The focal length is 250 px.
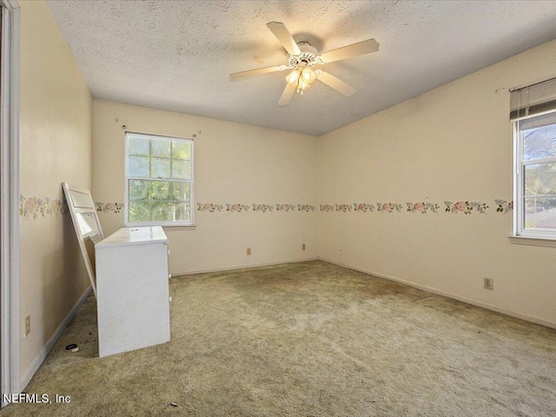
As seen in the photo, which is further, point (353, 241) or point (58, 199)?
point (353, 241)

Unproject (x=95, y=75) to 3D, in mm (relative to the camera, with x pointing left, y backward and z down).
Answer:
(1932, -2624, -1410)

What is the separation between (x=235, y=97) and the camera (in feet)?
10.4

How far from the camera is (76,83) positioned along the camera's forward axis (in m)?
2.40

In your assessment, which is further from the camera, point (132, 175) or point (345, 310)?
point (132, 175)

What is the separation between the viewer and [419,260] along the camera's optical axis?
10.3ft

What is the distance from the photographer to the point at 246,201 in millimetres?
4212

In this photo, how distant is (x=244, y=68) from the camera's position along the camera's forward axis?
8.18ft

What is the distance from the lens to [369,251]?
3.81 meters

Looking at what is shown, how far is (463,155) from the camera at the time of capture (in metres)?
2.71

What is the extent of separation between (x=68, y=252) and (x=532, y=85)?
4.36m

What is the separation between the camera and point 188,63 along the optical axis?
2.42 m

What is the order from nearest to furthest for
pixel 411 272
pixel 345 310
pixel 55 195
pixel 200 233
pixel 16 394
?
pixel 16 394, pixel 55 195, pixel 345 310, pixel 411 272, pixel 200 233

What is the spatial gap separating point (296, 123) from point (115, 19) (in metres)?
2.74

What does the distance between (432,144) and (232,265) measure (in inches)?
129

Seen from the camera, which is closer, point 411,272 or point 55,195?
point 55,195

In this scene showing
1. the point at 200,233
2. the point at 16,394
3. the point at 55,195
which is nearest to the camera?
the point at 16,394

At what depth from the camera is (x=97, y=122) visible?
3231mm

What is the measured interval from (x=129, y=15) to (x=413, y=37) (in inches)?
86.6

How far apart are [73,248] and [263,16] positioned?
260cm

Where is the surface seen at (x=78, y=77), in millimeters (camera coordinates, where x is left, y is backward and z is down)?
(1992, -2465, -1306)

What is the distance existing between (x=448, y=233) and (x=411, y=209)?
0.51m

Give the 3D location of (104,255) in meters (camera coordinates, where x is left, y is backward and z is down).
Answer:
(1.18, -1.69, 0.32)
